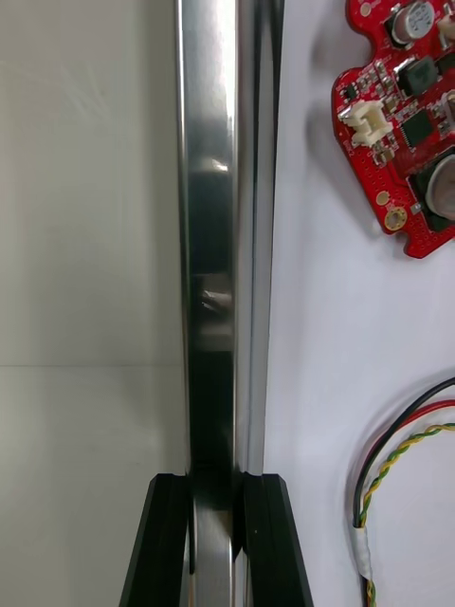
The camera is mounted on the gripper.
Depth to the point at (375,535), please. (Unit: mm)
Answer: 133 millimeters
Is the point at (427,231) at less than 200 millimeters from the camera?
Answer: yep
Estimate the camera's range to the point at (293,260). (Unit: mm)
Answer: 103 millimeters
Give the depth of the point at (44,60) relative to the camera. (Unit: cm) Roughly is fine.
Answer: 9 centimeters
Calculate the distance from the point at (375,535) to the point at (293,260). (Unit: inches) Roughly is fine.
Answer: 4 inches
